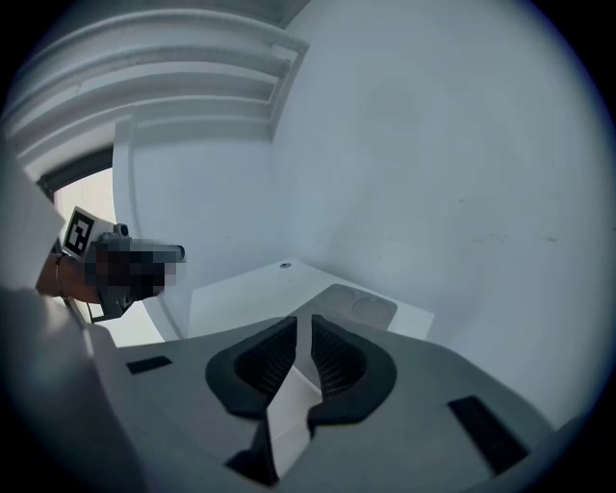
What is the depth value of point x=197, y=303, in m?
around 0.51 metres
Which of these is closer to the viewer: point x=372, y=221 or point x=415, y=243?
point x=415, y=243
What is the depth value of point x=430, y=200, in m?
around 0.34 metres
